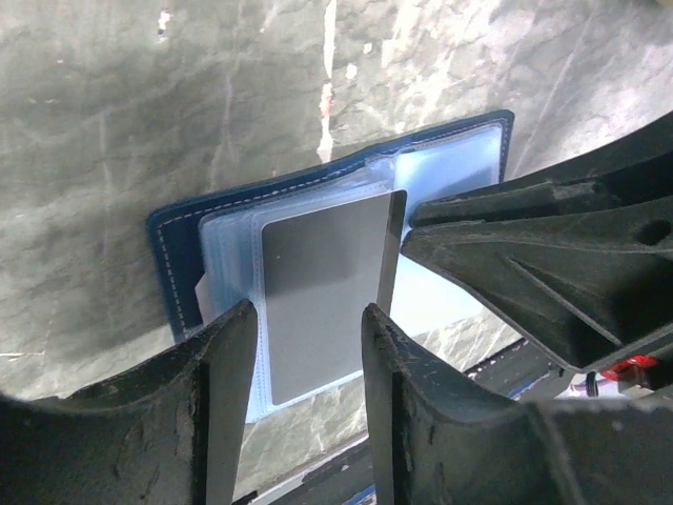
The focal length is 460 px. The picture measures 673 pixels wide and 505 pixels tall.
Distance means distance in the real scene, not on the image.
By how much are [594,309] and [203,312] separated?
0.428 feet

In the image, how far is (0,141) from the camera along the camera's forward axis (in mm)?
98

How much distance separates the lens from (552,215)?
159mm

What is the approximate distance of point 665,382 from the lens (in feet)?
0.49

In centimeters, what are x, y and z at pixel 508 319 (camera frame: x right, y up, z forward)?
(6.4, -2.5, 17.1)

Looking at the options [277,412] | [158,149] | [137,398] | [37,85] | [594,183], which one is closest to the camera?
[137,398]

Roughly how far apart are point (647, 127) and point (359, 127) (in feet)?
0.30

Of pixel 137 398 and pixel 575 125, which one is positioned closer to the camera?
pixel 137 398

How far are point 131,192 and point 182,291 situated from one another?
37mm

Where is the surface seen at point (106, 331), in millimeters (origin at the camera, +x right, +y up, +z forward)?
(-69, -24, 134)

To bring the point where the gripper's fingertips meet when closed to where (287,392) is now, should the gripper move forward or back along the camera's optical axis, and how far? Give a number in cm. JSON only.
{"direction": "forward", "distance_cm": 3.9}

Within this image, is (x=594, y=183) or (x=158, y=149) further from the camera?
(x=594, y=183)

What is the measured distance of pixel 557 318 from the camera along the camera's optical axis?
0.17 meters

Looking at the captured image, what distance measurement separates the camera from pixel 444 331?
0.26 meters

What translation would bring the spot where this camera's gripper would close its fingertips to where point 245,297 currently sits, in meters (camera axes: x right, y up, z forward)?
(-0.022, 0.003, 0.004)

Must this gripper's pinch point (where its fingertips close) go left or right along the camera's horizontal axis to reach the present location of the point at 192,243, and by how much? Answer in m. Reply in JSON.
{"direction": "left", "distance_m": 0.034}

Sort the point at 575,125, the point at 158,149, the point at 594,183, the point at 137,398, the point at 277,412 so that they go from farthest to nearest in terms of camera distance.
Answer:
the point at 575,125, the point at 277,412, the point at 594,183, the point at 158,149, the point at 137,398

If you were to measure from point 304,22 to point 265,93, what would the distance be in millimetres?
22

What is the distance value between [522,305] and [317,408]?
0.359 feet

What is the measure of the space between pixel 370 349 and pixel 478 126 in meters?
0.12

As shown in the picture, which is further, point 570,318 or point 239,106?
point 570,318

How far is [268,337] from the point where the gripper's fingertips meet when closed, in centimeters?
2.7

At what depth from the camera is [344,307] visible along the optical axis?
7.09 inches

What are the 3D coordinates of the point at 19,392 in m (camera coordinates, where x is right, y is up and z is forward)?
(-0.091, -0.040, 0.127)

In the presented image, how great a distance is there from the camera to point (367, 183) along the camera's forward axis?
162 mm

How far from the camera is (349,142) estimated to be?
0.16m

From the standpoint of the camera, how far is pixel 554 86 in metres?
0.21
